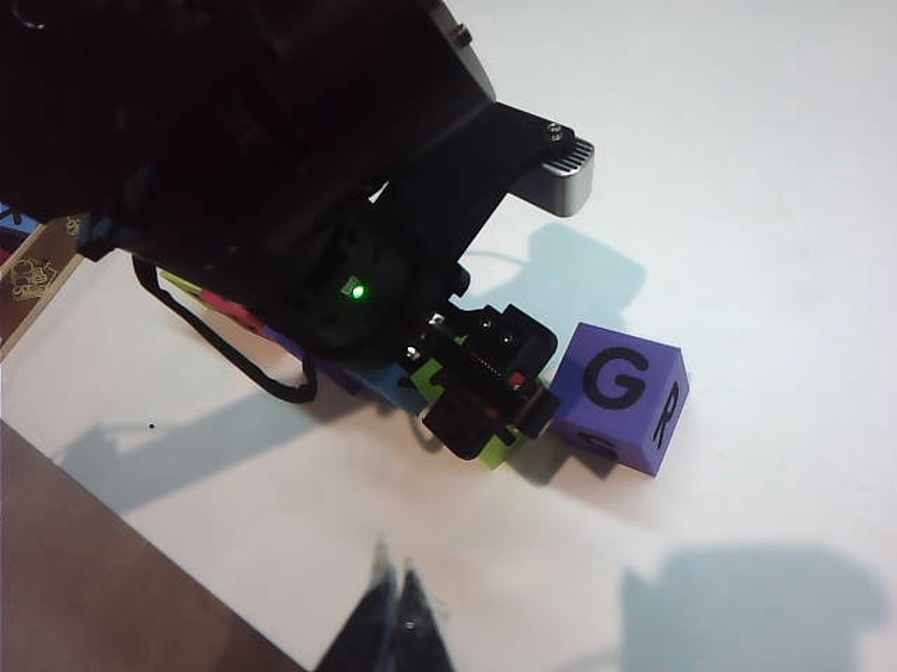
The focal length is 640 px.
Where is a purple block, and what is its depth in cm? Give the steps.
Location: (621, 384)
Edge pixels: (558, 370), (677, 416)
Size in the image = √((677 - 558)² + (416 - 370)²) = 128 px
Actual size ≈ 6.2 cm
Distance from the camera = focal length × actual size / size in the image = 640 × 6.2 / 128 = 31.0 cm
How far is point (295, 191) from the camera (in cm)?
16.4
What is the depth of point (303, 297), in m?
0.204
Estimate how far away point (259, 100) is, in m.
0.145
